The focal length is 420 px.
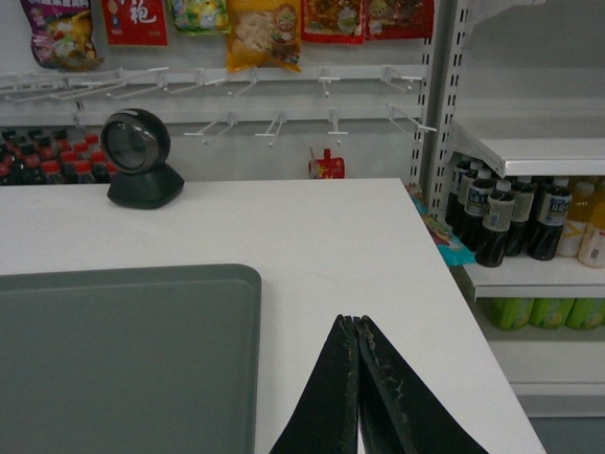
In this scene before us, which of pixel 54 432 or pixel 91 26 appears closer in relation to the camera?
pixel 54 432

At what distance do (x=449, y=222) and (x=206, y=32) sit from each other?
0.797 meters

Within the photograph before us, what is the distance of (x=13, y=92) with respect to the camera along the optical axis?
3.482 ft

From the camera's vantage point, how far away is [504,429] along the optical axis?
29.6 centimetres

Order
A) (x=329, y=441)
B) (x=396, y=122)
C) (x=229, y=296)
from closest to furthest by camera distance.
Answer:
(x=329, y=441) → (x=229, y=296) → (x=396, y=122)

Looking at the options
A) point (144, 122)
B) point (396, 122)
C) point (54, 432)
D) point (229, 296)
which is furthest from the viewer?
point (396, 122)

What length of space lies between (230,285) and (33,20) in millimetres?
917

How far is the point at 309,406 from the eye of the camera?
70mm

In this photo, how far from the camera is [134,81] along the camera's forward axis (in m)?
1.042

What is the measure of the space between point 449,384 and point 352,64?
884mm

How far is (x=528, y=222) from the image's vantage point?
1013 mm

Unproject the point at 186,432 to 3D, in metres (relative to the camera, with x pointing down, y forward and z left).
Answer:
(0.145, 0.294, 0.082)

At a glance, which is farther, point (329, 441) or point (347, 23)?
point (347, 23)

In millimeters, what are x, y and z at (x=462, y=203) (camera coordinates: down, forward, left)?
(-61, 1073, -412)

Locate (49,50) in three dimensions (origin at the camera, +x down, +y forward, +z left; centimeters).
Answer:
(-41.0, 98.7, 58.7)

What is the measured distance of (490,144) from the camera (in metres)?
0.888

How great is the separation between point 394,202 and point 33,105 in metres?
0.990

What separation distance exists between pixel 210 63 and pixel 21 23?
1.447 feet

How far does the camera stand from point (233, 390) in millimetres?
325

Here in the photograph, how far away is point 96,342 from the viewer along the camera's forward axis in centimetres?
37.6

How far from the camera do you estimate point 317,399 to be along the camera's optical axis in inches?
2.80

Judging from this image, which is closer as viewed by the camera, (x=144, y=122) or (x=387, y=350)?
(x=387, y=350)

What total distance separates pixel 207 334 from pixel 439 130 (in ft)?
3.108
